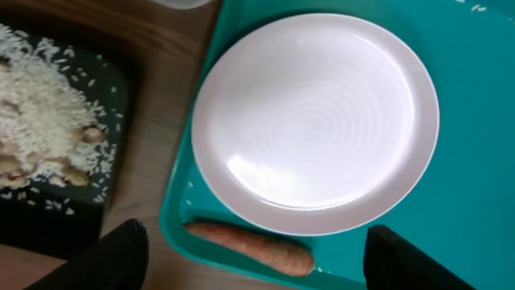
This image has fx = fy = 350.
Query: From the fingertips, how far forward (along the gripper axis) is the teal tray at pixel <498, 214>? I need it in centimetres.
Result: 17.4 centimetres
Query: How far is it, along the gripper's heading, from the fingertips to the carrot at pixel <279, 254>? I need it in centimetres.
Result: 15.5 centimetres
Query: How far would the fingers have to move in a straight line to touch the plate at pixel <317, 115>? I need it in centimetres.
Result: 18.7 centimetres
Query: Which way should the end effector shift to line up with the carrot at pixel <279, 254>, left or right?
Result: right
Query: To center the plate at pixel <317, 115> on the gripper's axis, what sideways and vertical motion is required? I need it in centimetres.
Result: 4.7 centimetres right, 4.8 centimetres down
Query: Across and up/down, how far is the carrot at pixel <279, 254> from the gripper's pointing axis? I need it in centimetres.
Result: 2.0 centimetres right, 17.7 centimetres down
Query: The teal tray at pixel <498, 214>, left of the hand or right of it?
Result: right
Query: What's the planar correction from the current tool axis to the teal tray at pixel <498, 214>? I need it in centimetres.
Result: 22.1 centimetres right, 14.9 centimetres down
